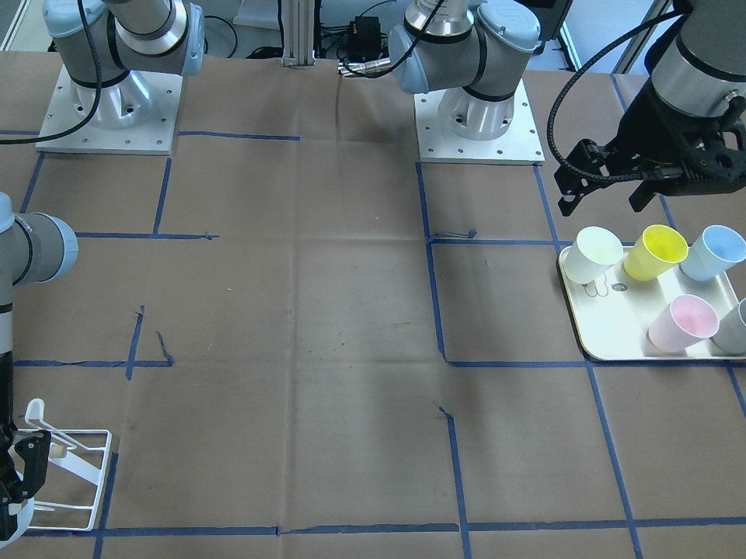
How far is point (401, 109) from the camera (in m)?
1.139
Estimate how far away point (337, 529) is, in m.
0.738
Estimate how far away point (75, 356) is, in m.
0.839
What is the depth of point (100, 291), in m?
0.903
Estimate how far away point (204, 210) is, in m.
0.996
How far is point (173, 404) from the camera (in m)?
0.814
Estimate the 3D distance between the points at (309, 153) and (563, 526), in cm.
77.6
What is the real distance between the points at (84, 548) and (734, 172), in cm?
84.2
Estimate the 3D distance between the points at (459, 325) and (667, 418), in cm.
34.3
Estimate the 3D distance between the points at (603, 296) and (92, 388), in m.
0.855
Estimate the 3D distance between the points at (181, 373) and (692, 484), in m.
0.776
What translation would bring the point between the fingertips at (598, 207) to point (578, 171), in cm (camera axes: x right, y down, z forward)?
-6.2, -2.5, -8.4
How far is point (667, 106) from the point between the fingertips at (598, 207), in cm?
17.3
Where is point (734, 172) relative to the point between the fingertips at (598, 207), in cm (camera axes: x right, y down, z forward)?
2.9, -0.5, -18.1
